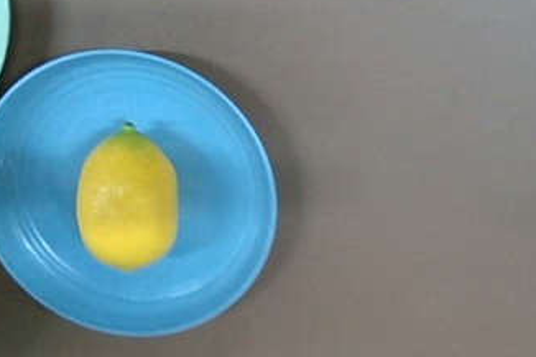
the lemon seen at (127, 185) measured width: 5.7 cm
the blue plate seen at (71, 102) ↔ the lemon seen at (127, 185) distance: 7.9 cm
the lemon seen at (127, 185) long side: 8.9 cm
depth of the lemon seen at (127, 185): 36.9 cm
